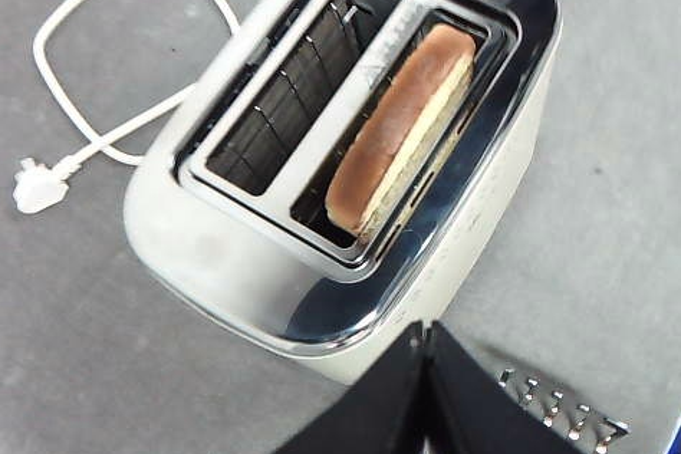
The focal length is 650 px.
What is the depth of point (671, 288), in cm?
47.5
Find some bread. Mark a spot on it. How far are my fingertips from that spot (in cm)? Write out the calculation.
Where the fingertips would meet: pixel (429, 367), depth ≈ 12.3 cm
Bread: pixel (401, 130), depth ≈ 27.6 cm
Ahead = object depth − fingertip depth = 27.6 − 12.3 = 15.3 cm
Right of the fingertips ≈ -1.1 cm
Down from the fingertips ≈ -6.4 cm
Distance = √(ahead² + right² + down²) = √(15.3² + (-1.1)² + (-6.4)²) = 16.6 cm
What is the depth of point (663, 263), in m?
0.482
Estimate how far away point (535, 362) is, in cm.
46.3
